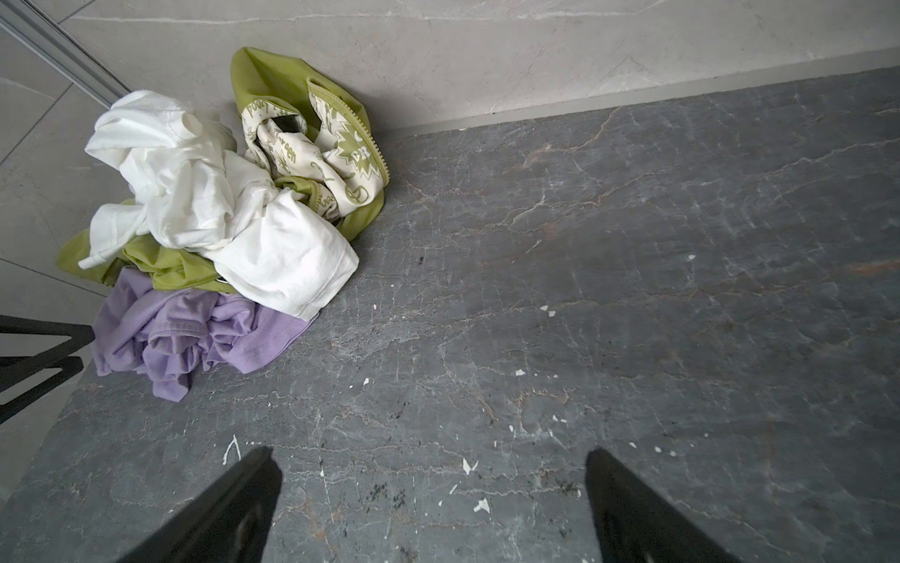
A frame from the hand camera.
In this image, the depth of the olive-green cloth @ (176, 268) is roughly 30 cm.
In this image, the depth of the lilac cloth @ (161, 333) is roughly 32 cm.
In this image, the depth of the white cloth @ (288, 261) is roughly 29 cm.
With the gripper as reference, the lilac cloth @ (161, 333) sits to the left.
